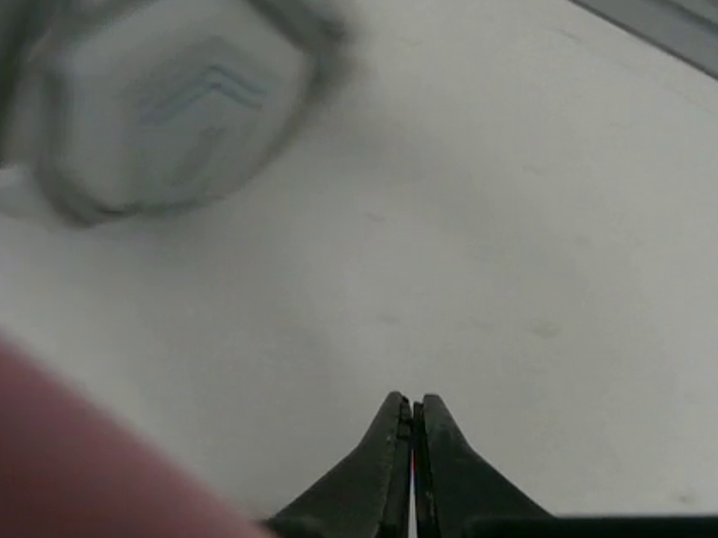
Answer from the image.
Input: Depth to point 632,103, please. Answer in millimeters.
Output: Roughly 330 millimeters
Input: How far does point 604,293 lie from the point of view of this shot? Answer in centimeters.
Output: Roughly 29.1 centimeters
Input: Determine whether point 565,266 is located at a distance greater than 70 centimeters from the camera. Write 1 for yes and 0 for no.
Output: 0
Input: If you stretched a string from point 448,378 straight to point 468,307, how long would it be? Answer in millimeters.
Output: Roughly 35 millimeters
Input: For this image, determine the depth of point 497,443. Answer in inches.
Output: Roughly 10.7 inches
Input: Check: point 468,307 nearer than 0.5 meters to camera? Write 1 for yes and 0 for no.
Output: 1
